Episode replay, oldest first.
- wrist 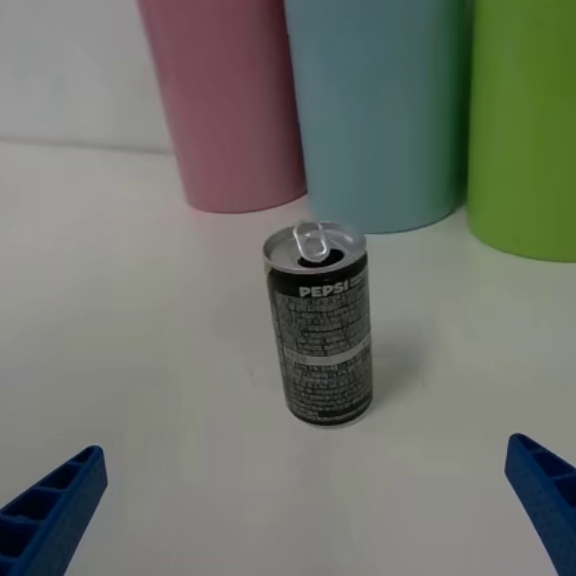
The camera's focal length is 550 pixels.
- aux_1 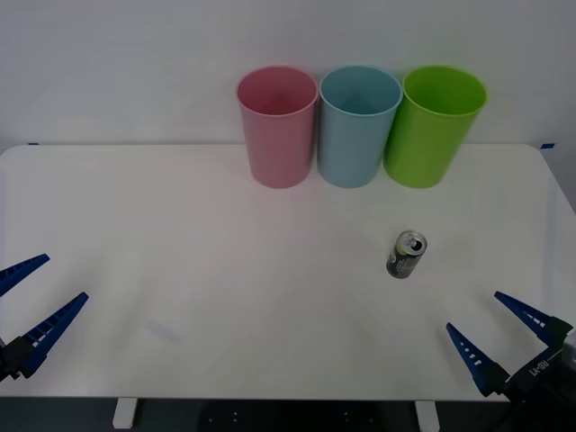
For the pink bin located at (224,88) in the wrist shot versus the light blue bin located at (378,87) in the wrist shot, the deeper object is the pink bin.
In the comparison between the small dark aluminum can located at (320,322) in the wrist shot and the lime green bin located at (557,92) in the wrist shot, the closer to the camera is the small dark aluminum can.
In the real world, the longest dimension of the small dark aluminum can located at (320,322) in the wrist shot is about 4 inches.
